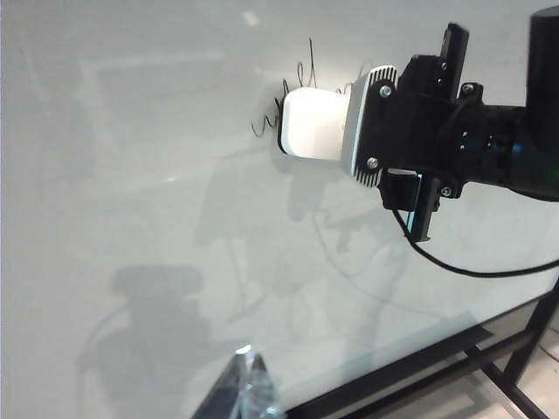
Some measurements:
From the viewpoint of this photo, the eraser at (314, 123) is 38 cm away.
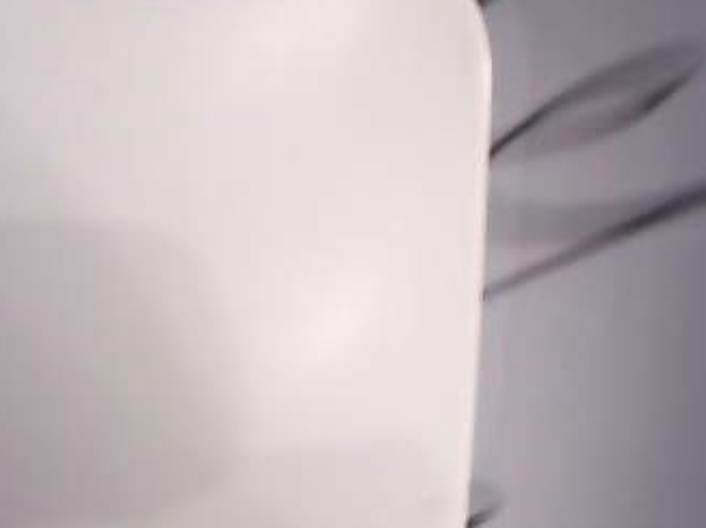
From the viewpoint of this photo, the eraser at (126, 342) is 9 cm away.
